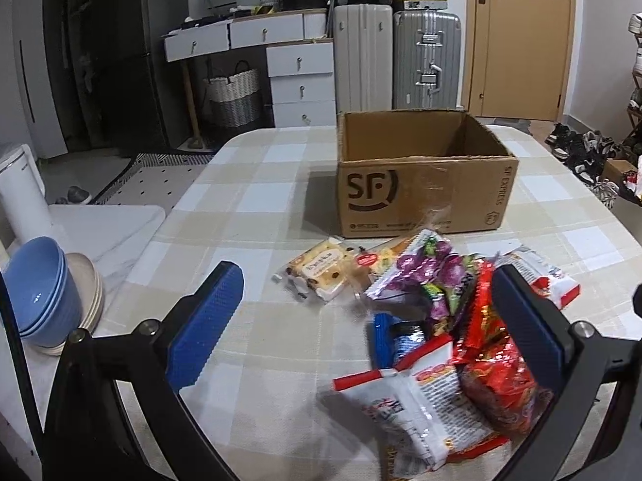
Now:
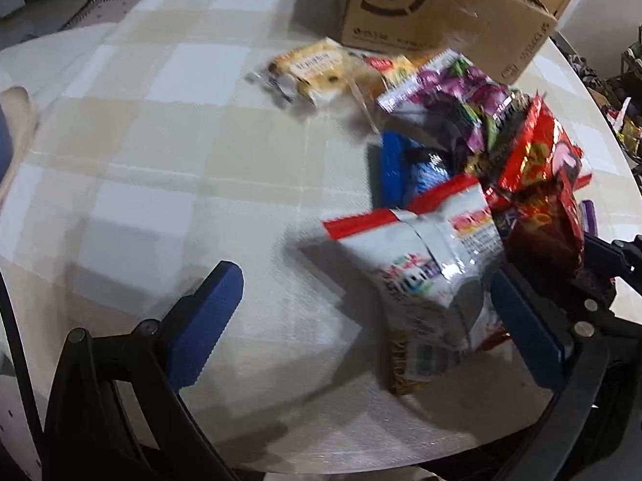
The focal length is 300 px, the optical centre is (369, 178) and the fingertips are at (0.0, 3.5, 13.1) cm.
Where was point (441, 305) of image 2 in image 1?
[403, 429]
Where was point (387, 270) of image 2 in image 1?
[367, 408]
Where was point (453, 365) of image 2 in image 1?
[423, 469]
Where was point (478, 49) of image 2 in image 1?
[455, 212]
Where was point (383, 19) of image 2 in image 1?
[370, 213]
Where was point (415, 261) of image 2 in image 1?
[386, 402]
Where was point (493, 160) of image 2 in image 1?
[457, 321]
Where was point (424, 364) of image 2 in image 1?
[405, 468]
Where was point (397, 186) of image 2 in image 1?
[386, 352]
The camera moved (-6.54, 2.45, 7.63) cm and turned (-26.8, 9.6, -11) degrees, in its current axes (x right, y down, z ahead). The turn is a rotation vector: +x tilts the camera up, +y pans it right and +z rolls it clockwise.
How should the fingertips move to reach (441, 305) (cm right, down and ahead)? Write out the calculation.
Match in image 1: (403, 429)
Lens distortion: large, but it has little effect on this depth
With the camera's turn undone = (403, 429) rotated by (26.8, -9.6, 11) degrees = (324, 246)
Disparity in x = 324 − 441 = -117 px
Pixels from centre = 324 − 369 = -45 px
Depth = (focal length × move right − pixels from centre × move ahead) ÷ disparity = (300 × (-6.54) − (-45) × 7.63) ÷ (-117) = (-1962 − (-343.35)) ÷ (-117) = -1618.65 ÷ (-117) = 13.8 cm
Right of the camera ≈ 3.6 cm
Down from the camera ≈ 6.4 cm
From the fingertips = (right, down, depth) − fingertips = (3.6, 6.4, 13.8) − (0.0, 3.5, 13.1) = (3.6, 2.9, 0.7) cm
Between the fingers? no
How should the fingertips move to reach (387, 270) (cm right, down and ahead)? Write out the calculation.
Match in image 1: (367, 408)
Lens distortion: too large to triangulate
Depth by eye ≈ 14.1 cm
Right of the camera ≈ 0.9 cm
Down from the camera ≈ 4.5 cm
From the fingertips = (right, down, depth) − fingertips = (0.9, 4.5, 14.1) − (0.0, 3.5, 13.1) = (0.9, 1.0, 1.0) cm
Between the fingers? maybe
